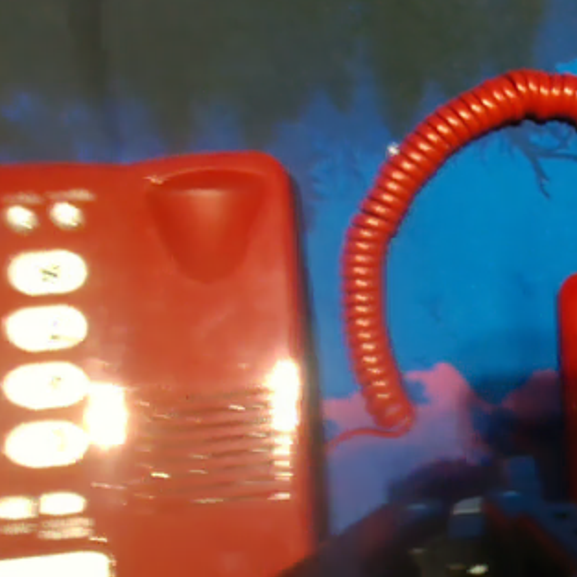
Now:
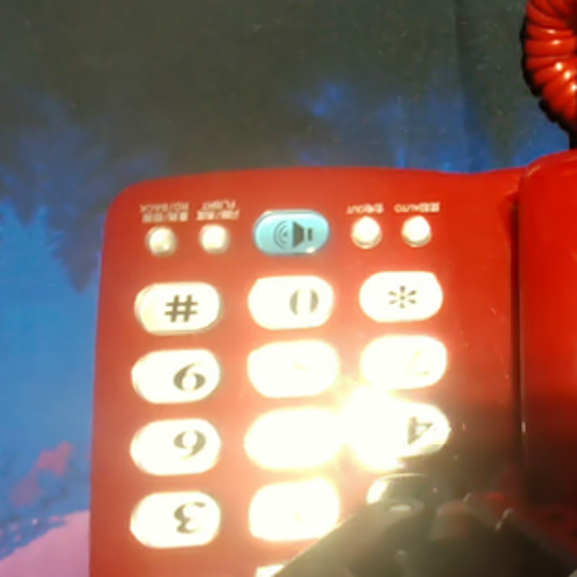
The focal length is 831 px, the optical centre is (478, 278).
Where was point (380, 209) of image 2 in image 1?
[34, 199]
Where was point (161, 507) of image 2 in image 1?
out of view
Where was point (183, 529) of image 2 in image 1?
out of view
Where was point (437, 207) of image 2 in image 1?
[86, 196]
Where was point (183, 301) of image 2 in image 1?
out of view
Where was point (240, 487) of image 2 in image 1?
out of view
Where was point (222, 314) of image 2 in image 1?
out of view
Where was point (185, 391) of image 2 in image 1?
out of view
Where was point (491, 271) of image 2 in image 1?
[132, 252]
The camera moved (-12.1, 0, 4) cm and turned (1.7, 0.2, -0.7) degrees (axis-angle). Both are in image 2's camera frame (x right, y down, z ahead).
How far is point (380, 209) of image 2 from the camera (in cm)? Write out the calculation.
In image 1: (34, 199)
Lens distortion: small
With the camera's turn undone = (34, 199) rotated by (-1.7, -0.2, 0.7) degrees = (32, 218)
Shift in x = 32 - 380 = -348 px
Pixels from centre = 32 - 478 = -446 px
Depth = (focal length × move right - pixels from centre × move ahead) / shift = (831 × (-12.1) - (-446) × 4) / (-348) = (-10055.1 - (-1784)) / (-348) = -8271.1 / (-348) = 23.8 cm
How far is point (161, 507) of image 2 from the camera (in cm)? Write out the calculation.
In image 1: out of view, so can't triangulate
Depth by eye ≈ 22.1 cm
